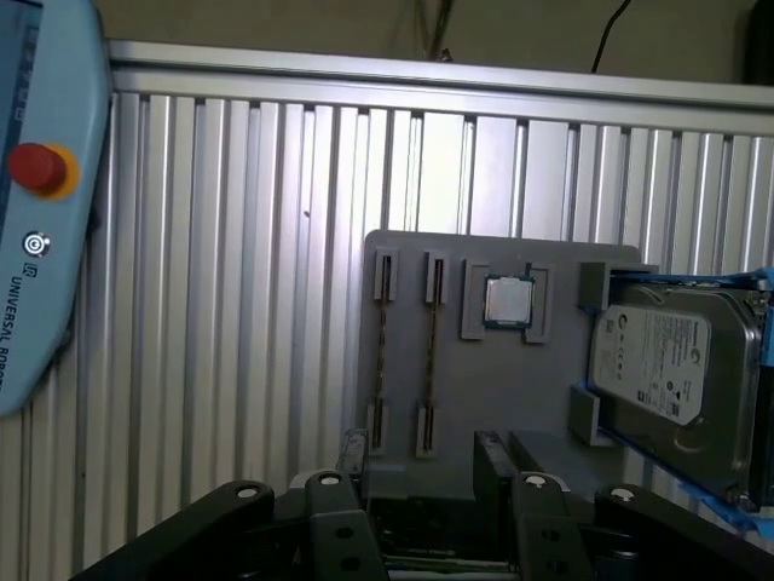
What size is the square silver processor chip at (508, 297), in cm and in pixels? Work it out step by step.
Physical size ≈ 3.4 cm
Opposite edges: (506, 325), (510, 277)
Size in pixels = √((510 − 506)² + (325 − 277)²) = 48 px
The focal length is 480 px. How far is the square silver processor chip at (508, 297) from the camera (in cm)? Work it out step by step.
Depth = focal length × physical size / size in pixels = 480 × 3.4 / 48 = 34.0 cm
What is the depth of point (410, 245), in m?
0.346
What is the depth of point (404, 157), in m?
0.351
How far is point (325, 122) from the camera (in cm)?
34.8
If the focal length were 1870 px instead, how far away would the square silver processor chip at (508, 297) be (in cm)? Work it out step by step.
Depth = focal length × physical size / size in pixels = 1870 × 3.4 / 48 = 132.5 cm
